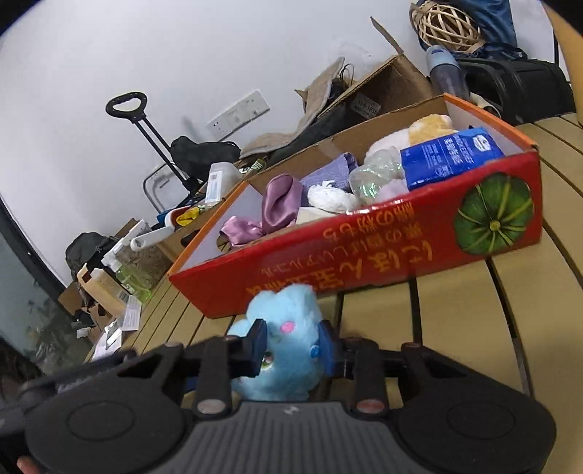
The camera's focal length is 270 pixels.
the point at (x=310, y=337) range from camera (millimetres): 135
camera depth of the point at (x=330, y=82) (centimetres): 47.1
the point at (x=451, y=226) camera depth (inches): 5.5
